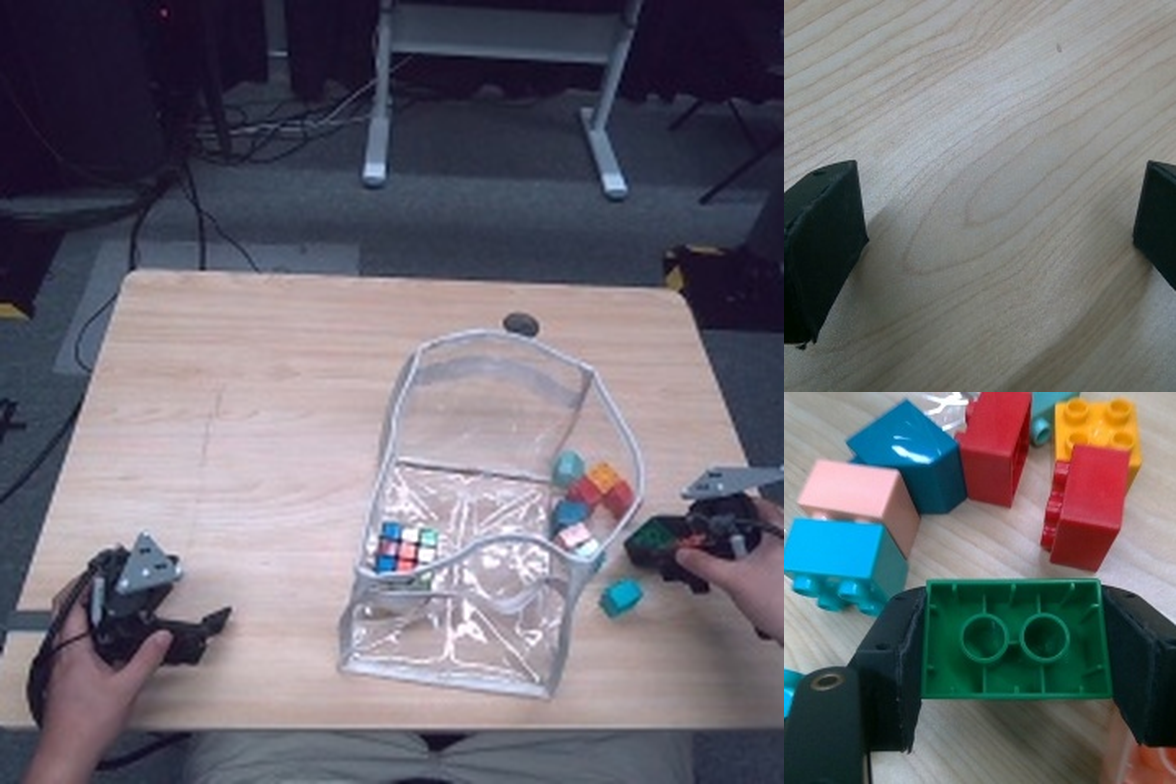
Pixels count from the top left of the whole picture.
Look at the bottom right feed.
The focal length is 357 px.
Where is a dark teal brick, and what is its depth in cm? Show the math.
Position in the image: (910, 458)
Endpoints: (873, 423), (962, 500)
Apparent span = sqrt((962 - 873)^2 + (500 - 423)^2) = 118 px
Physical span ≈ 4.3 cm
Distance from the camera = focal length * physical span / apparent span = 357 * 4.3 / 118 = 13.0 cm
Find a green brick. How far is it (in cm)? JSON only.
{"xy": [1013, 640], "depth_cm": 8.1}
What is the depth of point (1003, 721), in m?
0.119
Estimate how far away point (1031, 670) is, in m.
0.081
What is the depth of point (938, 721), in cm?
12.1
